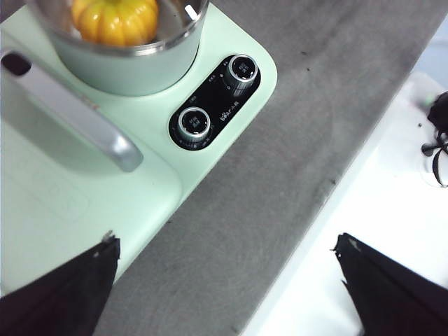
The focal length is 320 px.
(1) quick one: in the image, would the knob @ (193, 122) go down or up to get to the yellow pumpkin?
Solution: Up
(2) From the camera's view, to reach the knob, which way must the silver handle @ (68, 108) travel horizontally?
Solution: Right
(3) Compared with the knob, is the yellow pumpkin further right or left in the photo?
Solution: Left
